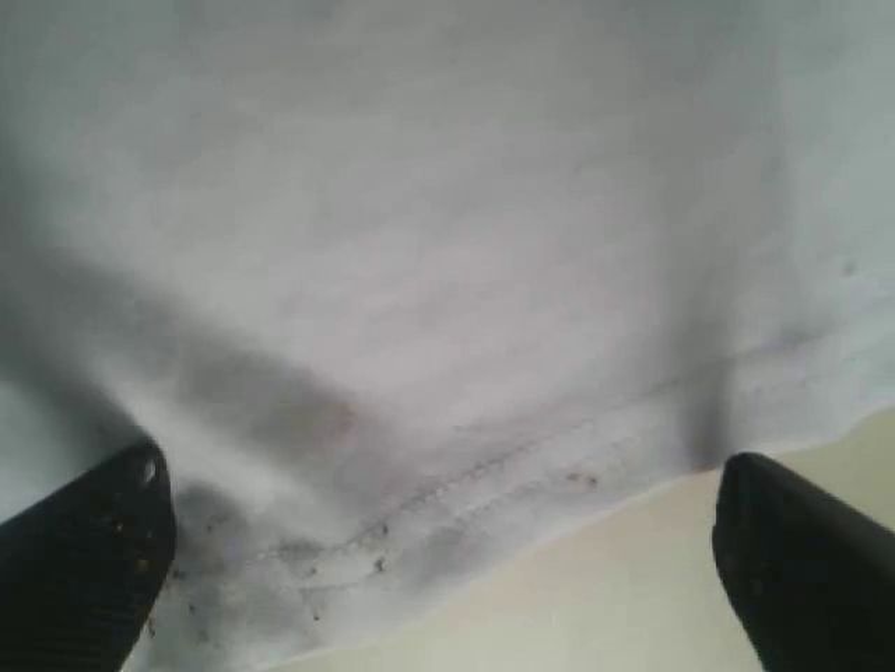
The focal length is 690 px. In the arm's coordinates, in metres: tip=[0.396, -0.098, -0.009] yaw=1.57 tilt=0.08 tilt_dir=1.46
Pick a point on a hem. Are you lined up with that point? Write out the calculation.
Hem: at (462, 490)
Going straight down, the gripper lands at: (436, 445)
Offset right in the picture ≈ 0.005 m
Offset up in the picture ≈ -0.011 m
Picture right, in the arm's axes = (cos(yaw), sin(yaw)) = (cos(1.57), sin(1.57)) = (0.001, 1.000)
Picture up, in the arm's axes = (-sin(yaw), cos(yaw)) = (-1.000, 0.001)
Move = offset right · picture right + offset up · picture up = 0.005 · (0.001, 1.000) + (-0.011) · (-1.000, 0.001) = (0.011, 0.005) m
New position = tip + move = (0.396, -0.098) + (0.011, 0.005) = (0.407, -0.093) m
Distance to move = √(0.011² + 0.005²) = 0.012 m
Lined up (within 0.02 m)? 0.012 < 0.02, so yes
